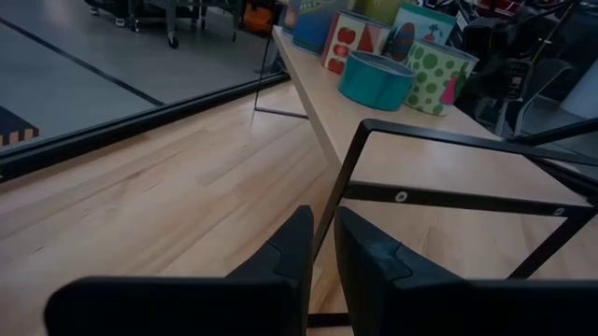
The surface at (x=19, y=251): more than 0.5 metres from the lens or not? (yes/no) -> No.
Is it the case that the surface at (x=466, y=243) lies farther from the camera than the surface at (x=309, y=93)? (yes/no) -> Yes.
Say how far the surface at (x=252, y=164) is from the surface at (x=97, y=107). Answer in meters. Just the number. -> 2.000
Can you measure the surface at (x=121, y=149) to the surface at (x=309, y=93)? Answer in meters. Just the number. -> 0.231
For this photo, is the surface at (x=97, y=107) or the surface at (x=252, y=164) closer to the camera? -> surface at (x=252, y=164)
